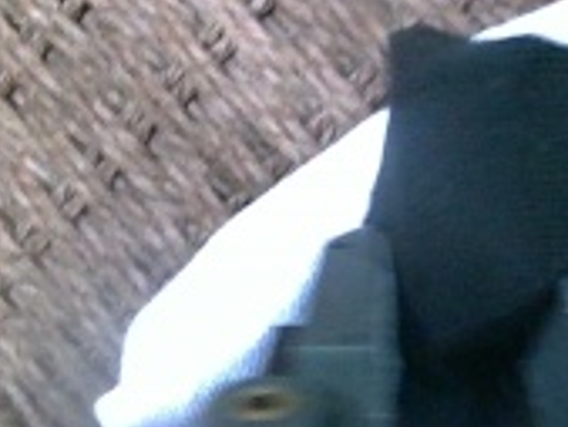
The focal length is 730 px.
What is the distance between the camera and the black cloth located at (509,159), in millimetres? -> Depth: 89 mm.
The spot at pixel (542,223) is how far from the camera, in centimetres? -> The spot at pixel (542,223) sits about 8.6 cm away.
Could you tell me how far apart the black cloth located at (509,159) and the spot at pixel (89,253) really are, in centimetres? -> I get 9.2 cm.
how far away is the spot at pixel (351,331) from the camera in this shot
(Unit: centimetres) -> Roughly 7.5 cm from the viewpoint.
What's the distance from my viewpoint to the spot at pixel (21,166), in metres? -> Somewhere near 0.152 m.
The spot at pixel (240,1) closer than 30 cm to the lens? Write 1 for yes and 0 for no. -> 1
